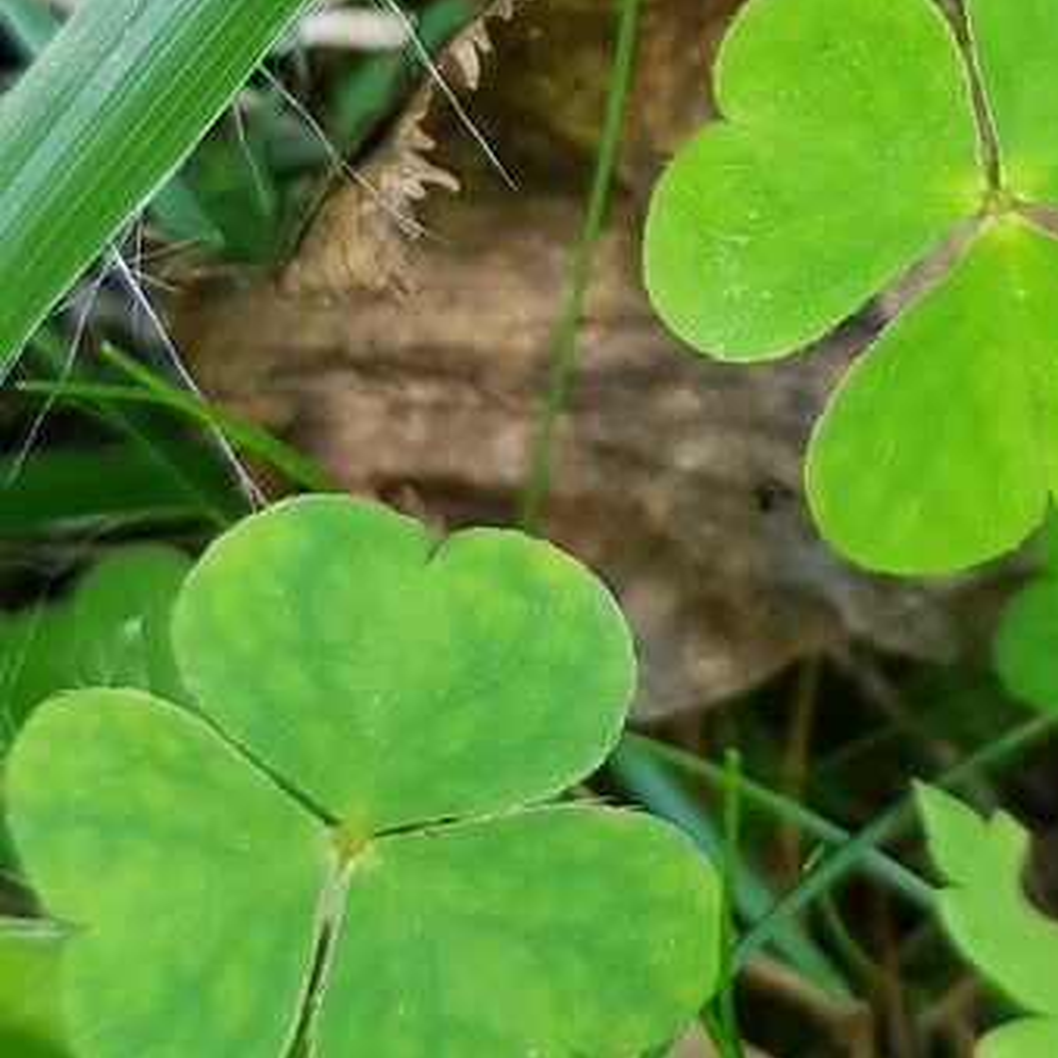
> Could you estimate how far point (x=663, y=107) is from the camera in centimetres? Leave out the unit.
13.7
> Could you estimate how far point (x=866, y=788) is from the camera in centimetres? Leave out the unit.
14.4
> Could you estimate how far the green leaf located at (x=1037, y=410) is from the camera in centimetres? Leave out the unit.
12.3
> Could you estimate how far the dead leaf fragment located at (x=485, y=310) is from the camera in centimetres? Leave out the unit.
13.9
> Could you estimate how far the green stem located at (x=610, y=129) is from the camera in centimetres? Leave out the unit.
12.9
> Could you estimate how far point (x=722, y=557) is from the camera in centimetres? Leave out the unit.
14.1
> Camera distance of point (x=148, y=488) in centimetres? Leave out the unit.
13.6
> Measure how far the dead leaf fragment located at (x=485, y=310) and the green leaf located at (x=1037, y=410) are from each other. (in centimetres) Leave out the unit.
2.8
